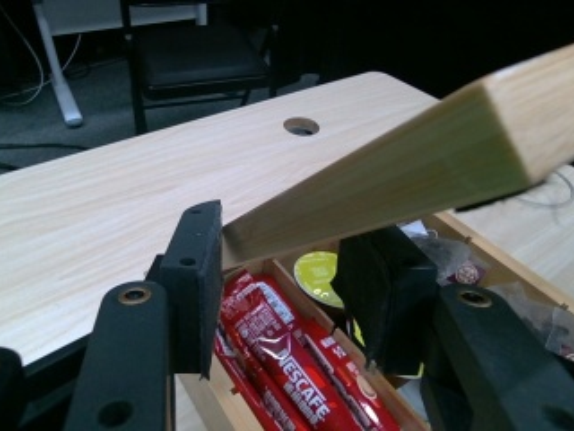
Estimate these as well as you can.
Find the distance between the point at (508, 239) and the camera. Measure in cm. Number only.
42.2
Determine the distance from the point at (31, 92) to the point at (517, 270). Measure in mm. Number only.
2077
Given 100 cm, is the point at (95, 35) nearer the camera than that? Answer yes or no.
no
